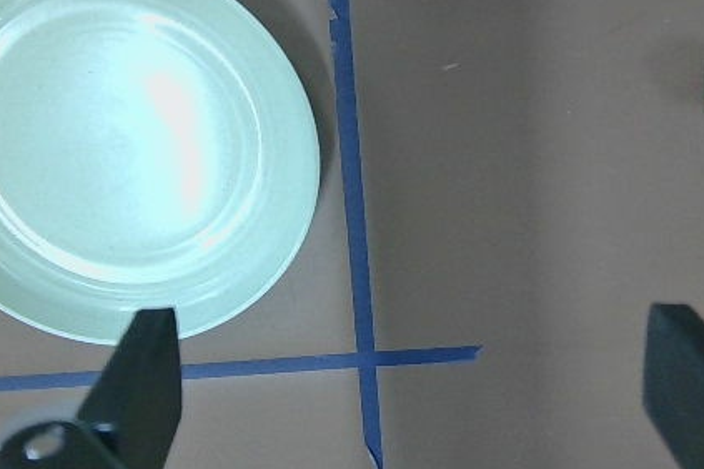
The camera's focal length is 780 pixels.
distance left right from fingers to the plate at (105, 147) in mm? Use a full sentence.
The left-right offset of the plate with respect to the end effector is 137 millimetres left.

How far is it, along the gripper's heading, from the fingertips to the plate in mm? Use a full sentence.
The approach-axis offset between the TCP and the plate is 217 millimetres.

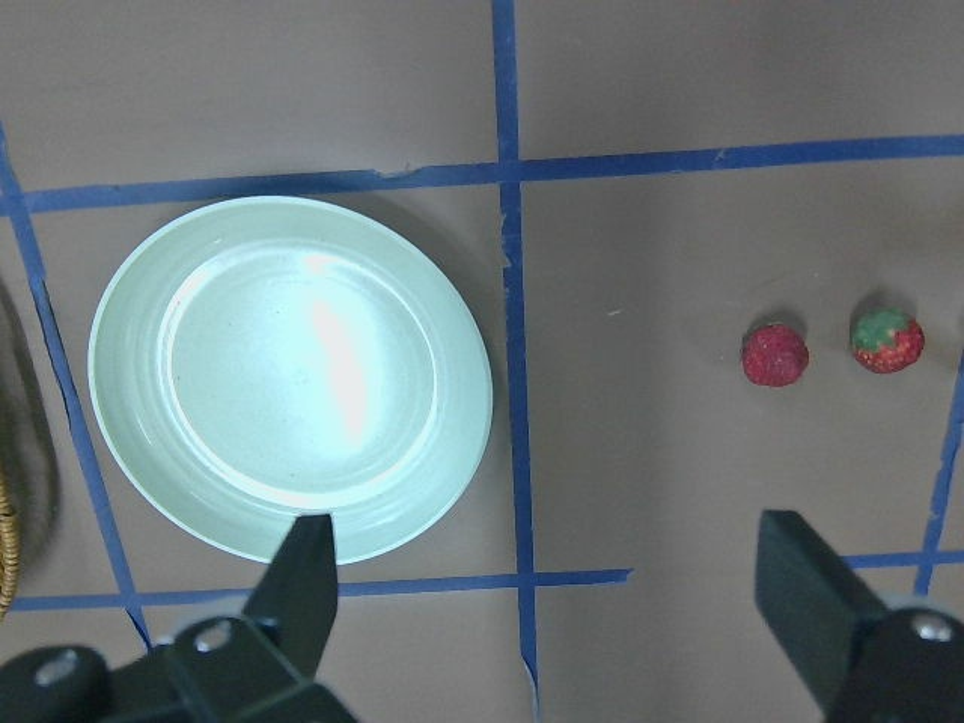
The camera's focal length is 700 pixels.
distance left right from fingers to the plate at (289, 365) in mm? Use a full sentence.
The left-right offset of the plate with respect to the end effector is 120 millimetres left.

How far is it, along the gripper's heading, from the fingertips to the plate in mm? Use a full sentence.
The approach-axis offset between the TCP and the plate is 202 millimetres.

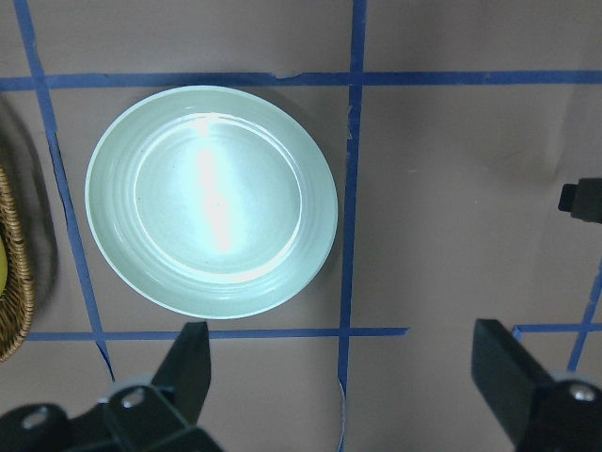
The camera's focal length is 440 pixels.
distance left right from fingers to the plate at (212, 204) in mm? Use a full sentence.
The left-right offset of the plate at (212, 204) with respect to the end effector is 96 millimetres left.

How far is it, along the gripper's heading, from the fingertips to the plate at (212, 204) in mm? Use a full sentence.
The approach-axis offset between the TCP and the plate at (212, 204) is 210 millimetres.

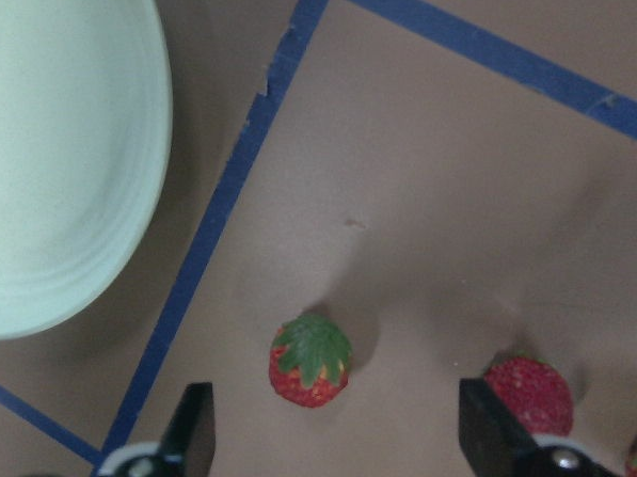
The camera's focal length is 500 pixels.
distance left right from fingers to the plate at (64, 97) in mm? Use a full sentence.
The left-right offset of the plate with respect to the end effector is 104 millimetres left.

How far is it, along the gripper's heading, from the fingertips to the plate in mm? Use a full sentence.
The approach-axis offset between the TCP and the plate is 43 millimetres.

